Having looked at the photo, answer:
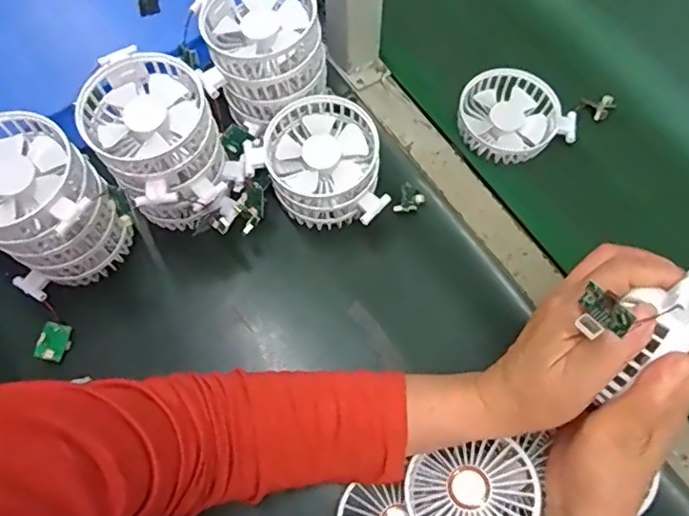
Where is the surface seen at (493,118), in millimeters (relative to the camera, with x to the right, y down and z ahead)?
(138, -130, 523)

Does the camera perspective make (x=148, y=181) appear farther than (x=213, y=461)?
Yes

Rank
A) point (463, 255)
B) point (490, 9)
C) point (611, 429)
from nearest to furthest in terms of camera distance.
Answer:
point (611, 429) < point (463, 255) < point (490, 9)

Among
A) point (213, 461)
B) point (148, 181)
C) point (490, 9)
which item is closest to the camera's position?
point (213, 461)

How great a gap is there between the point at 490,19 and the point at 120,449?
665 mm

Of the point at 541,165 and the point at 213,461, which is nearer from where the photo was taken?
the point at 213,461

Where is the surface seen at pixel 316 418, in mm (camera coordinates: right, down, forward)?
(-18, 106, 372)

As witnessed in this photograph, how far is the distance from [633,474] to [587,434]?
29 mm

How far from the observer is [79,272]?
454mm

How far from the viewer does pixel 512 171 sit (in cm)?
56.8

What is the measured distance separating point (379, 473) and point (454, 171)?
276 mm

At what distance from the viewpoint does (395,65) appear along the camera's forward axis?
749 mm

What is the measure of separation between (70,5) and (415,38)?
45.2 centimetres

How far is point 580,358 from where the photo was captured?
0.323 meters

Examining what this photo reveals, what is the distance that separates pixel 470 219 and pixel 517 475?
0.718 feet

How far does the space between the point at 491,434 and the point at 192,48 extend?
390 mm

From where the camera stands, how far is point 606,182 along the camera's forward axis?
0.537 meters

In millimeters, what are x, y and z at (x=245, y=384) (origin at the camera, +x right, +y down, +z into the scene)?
(-68, 86, 382)

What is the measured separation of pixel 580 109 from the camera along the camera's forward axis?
543 mm

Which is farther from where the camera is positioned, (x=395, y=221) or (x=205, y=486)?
(x=395, y=221)

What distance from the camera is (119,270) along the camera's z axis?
484 mm

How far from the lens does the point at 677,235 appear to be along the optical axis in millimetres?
504

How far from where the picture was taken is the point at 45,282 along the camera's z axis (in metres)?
0.465
